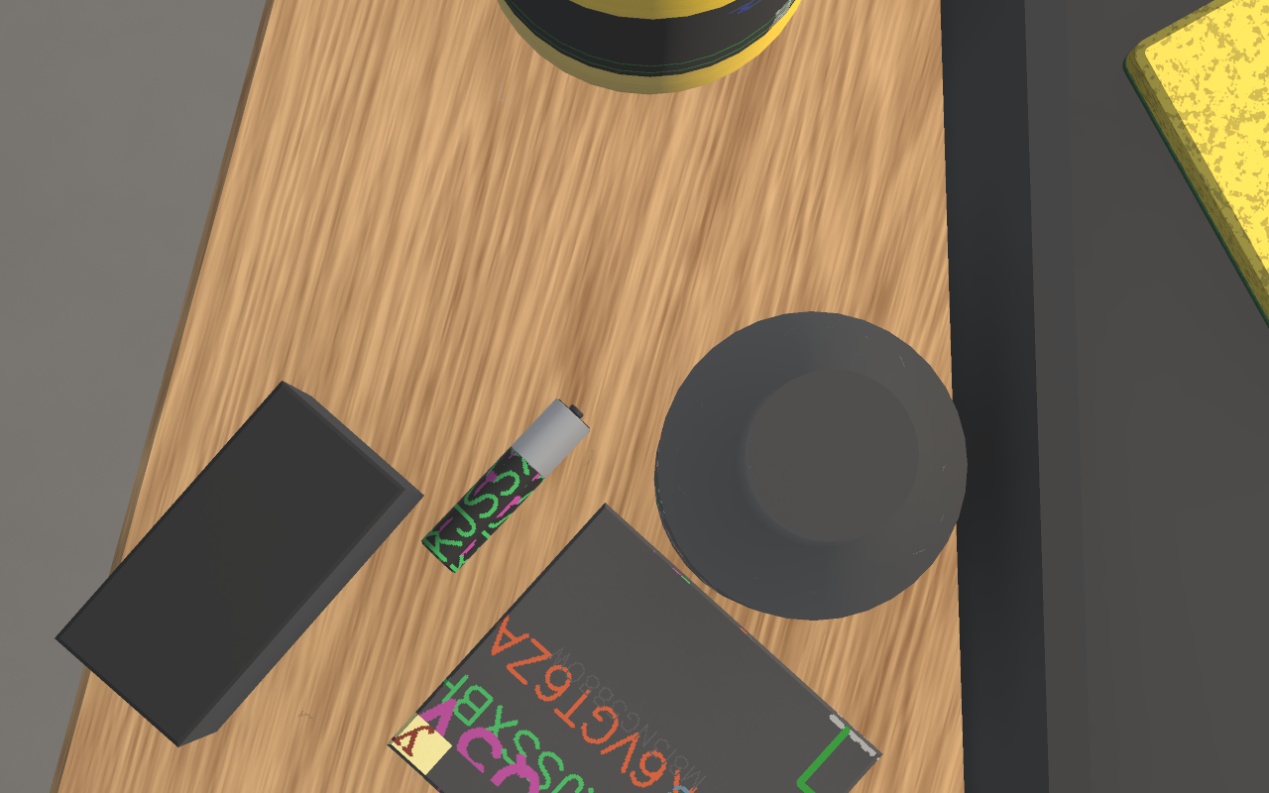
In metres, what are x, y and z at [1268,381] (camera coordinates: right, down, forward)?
(0.141, -0.003, 1.079)

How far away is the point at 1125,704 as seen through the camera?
1.077 m

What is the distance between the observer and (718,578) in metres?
0.938

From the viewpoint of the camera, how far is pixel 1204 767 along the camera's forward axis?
3.530 feet

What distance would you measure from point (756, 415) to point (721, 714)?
0.693ft

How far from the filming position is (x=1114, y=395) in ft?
3.540

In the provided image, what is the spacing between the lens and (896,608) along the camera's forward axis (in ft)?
3.544

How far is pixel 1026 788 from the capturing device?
908 mm

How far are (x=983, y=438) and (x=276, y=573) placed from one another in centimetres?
14.6

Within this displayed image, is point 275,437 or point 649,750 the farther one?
point 649,750

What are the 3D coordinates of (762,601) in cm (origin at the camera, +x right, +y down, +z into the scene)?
(2.5, 3.9, 93.7)

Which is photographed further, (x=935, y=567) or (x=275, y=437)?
(x=935, y=567)

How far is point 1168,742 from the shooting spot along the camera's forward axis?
1076mm

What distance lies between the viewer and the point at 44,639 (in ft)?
6.268

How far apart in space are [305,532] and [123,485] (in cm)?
93.7

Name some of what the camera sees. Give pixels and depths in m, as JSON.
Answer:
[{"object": "bottle", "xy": [810, 467], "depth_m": 0.850}, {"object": "box", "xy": [626, 692], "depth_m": 1.054}]

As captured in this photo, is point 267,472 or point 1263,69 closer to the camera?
point 267,472

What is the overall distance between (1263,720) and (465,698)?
0.177 metres
